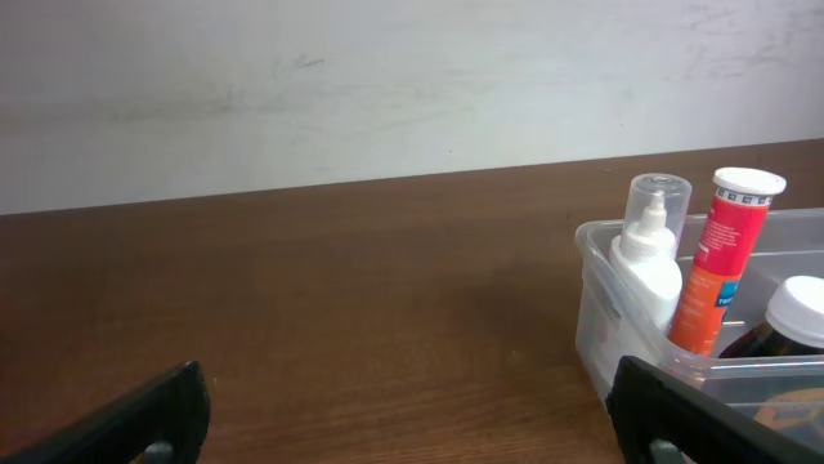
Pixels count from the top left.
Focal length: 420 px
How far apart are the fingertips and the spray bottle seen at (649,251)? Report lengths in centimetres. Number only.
20.4

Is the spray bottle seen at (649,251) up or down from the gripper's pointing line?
down

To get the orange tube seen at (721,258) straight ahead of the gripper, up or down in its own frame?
down

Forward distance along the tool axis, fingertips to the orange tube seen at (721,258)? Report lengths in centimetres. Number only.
16.0

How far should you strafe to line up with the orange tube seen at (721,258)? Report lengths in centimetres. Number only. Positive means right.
19.7

